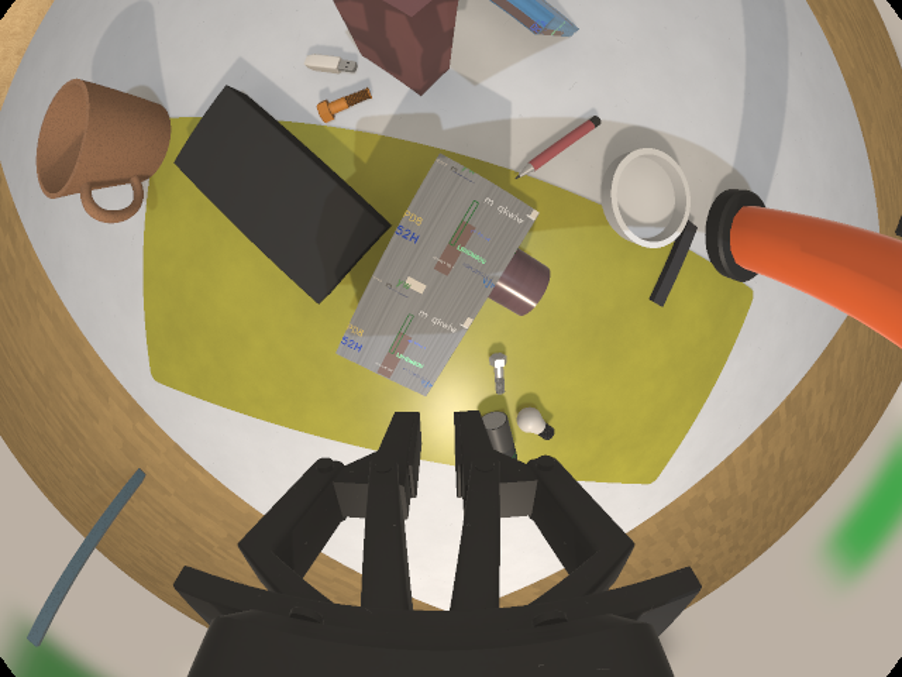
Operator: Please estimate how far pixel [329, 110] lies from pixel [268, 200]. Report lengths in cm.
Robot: 7.5 centimeters
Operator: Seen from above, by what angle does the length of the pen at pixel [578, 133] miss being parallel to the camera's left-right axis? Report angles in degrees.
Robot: 40°
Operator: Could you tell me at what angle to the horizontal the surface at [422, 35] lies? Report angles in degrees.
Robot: 90°
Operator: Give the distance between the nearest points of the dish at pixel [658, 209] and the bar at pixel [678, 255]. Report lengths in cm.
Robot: 1.2 centimeters
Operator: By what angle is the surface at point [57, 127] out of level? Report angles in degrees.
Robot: 87°
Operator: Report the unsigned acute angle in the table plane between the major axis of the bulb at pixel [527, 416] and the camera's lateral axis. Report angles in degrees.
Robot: 40°
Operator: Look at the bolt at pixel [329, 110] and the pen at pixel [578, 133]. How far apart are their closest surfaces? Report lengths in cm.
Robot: 11.8 centimeters
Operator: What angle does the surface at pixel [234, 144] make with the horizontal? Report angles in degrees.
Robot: 0°
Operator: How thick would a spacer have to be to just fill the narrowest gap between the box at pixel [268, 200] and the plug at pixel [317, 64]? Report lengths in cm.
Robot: 4.5 centimeters
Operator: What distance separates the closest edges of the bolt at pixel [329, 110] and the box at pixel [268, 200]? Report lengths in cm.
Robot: 2.2 centimeters
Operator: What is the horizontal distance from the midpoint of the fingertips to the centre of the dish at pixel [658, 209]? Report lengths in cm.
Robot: 18.8 centimeters
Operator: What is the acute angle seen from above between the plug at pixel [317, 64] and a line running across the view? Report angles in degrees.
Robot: 18°
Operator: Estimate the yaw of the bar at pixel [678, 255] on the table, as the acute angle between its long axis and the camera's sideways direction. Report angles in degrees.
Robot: 68°
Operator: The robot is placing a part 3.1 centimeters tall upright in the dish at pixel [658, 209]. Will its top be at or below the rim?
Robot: Nope
